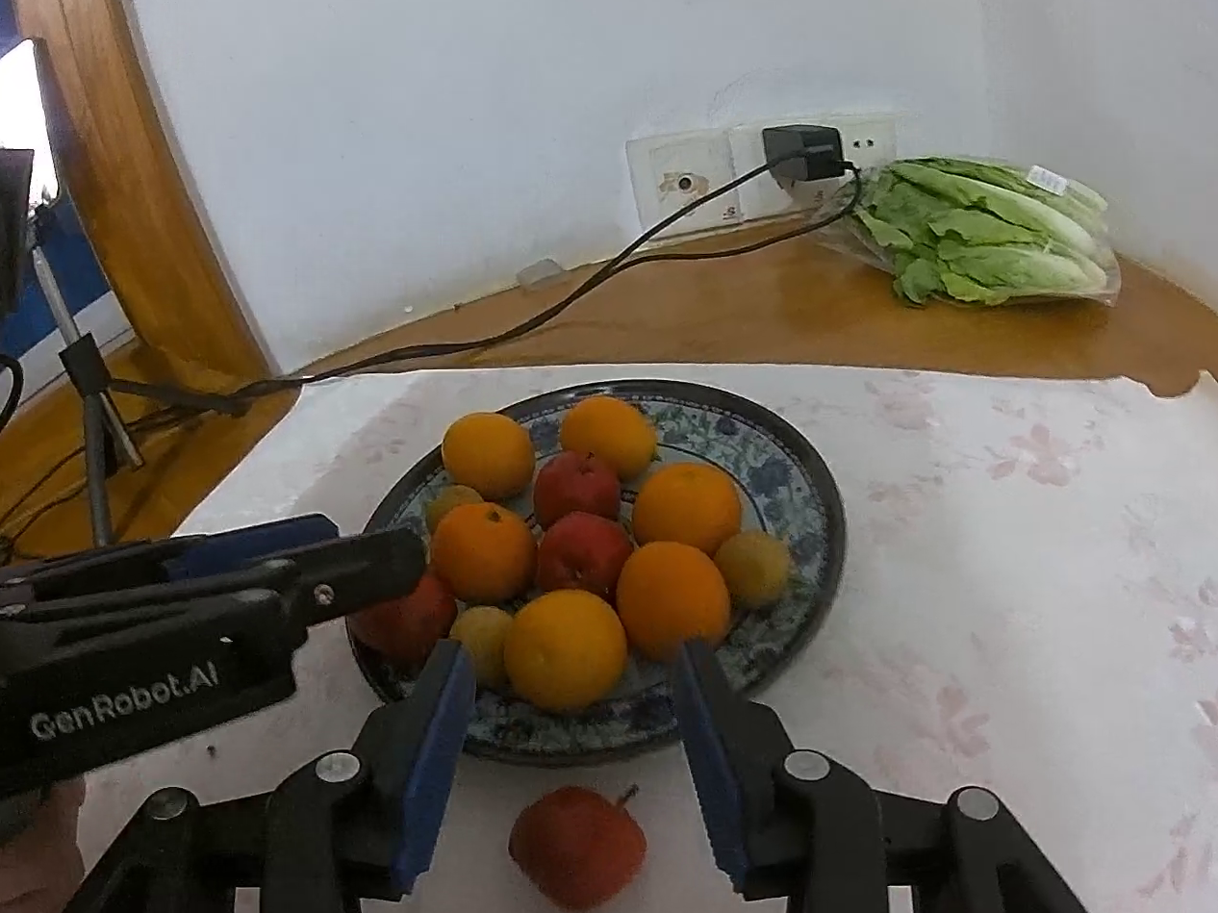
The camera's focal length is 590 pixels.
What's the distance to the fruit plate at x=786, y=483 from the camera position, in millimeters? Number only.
204
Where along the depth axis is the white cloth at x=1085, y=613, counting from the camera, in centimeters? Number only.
14
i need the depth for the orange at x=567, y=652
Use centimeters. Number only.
15
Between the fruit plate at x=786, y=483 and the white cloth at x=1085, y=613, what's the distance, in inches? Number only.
5
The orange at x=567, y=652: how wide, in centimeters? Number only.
3
